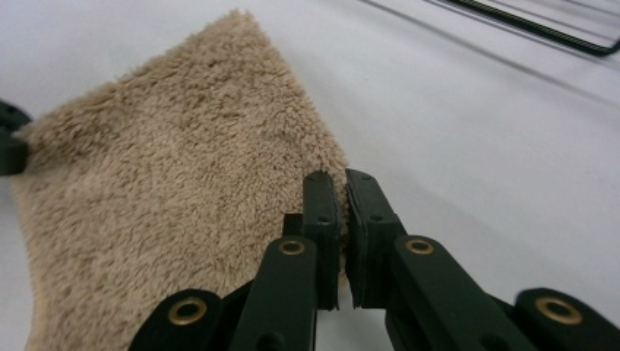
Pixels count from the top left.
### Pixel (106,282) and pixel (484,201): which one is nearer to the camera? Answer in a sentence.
The nearer to the camera, of pixel (106,282) and pixel (484,201), is pixel (106,282).

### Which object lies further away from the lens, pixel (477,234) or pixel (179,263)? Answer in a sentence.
For pixel (477,234) versus pixel (179,263), the deeper object is pixel (477,234).

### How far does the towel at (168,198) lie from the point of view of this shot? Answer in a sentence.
The towel at (168,198) appears at a camera distance of 0.111 meters.

